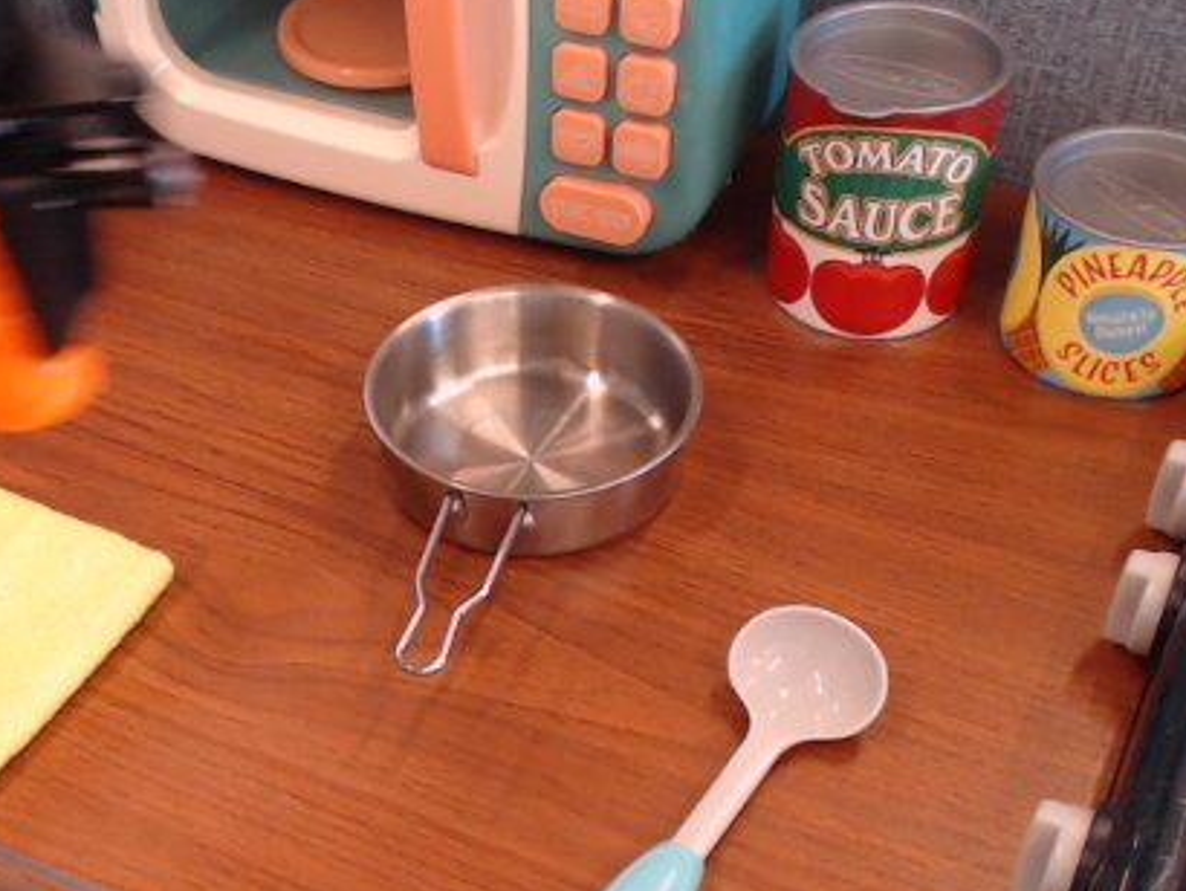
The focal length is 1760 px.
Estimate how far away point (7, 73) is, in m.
0.351
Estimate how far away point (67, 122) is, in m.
0.357
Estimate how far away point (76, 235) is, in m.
0.363
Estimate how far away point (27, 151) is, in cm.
35.7
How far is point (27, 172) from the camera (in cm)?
35.4
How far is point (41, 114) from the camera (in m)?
0.344
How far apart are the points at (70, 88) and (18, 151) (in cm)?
2.5
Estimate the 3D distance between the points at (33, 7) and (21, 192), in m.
0.042
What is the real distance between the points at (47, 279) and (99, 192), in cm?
2.3
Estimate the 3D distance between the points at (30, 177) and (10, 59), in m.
0.024
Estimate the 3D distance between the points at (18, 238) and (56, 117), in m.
0.030
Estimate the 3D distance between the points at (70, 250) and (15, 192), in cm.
1.6
